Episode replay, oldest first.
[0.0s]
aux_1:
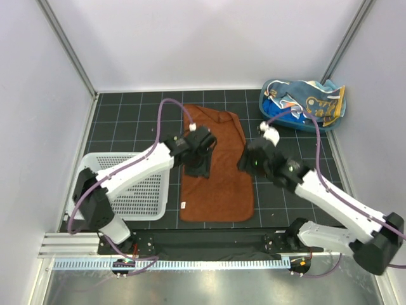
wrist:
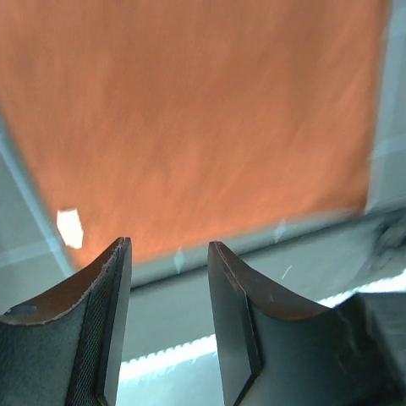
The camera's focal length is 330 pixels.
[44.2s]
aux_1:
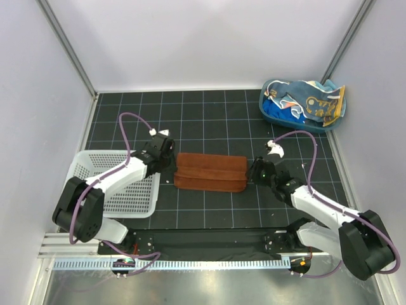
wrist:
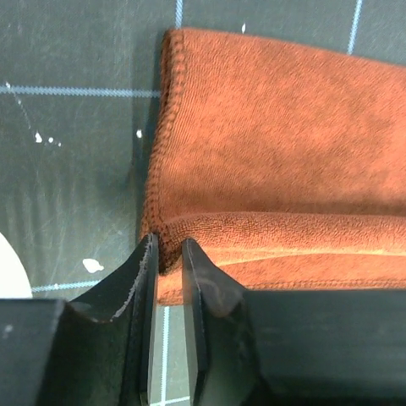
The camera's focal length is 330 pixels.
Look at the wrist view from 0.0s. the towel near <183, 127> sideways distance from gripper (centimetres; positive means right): +1.0
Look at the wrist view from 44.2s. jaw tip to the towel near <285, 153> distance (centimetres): 9.3
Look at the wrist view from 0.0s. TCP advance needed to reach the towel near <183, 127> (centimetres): 13.1
